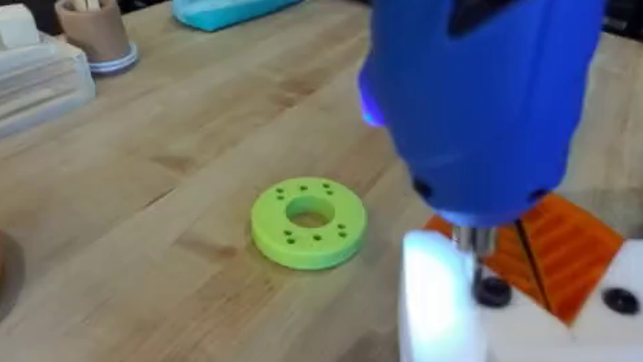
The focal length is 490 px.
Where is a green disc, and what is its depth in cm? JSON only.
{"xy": [307, 248], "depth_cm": 35.4}
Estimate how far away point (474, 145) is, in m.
0.09
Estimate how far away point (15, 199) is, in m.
0.38
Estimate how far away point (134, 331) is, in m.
0.31
